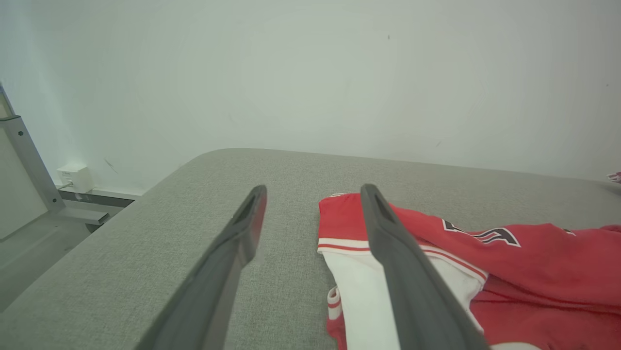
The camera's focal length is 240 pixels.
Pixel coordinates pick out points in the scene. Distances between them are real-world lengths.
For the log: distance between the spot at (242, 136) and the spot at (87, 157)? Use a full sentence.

The spot at (242, 136) and the spot at (87, 157) are 0.597 m apart.

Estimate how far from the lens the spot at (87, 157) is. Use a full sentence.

The range from the camera to the spot at (87, 157) is 0.803 m.

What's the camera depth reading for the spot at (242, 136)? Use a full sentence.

The spot at (242, 136) lies at roughly 0.704 m from the camera.

